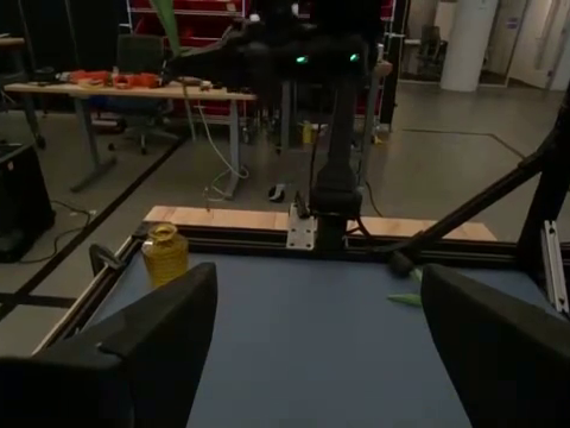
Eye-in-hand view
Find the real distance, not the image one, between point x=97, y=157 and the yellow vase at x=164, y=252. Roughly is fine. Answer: 3.1 m
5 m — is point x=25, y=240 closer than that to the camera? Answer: yes
